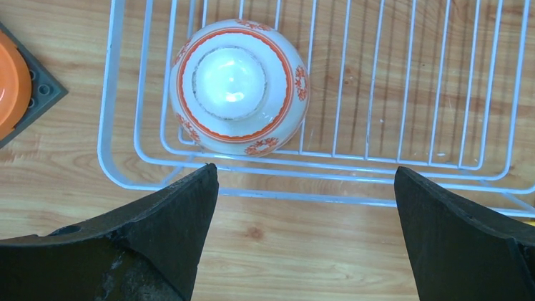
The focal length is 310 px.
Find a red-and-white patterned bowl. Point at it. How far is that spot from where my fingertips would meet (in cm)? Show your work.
Where the fingertips would meet: pixel (306, 173), depth ~ 14.9 cm
Red-and-white patterned bowl: pixel (239, 72), depth ~ 19.9 cm
Ahead = object depth - fingertip depth = 19.9 - 14.9 = 5.0 cm
Right of the fingertips ~ -4.3 cm
Down from the fingertips ~ -5.9 cm
Total distance = sqrt(ahead**2 + right**2 + down**2) = sqrt(5.0**2 + (-4.3)**2 + (-5.9)**2) = 8.8 cm
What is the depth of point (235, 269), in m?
0.29
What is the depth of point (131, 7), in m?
0.27
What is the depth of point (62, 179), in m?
0.27
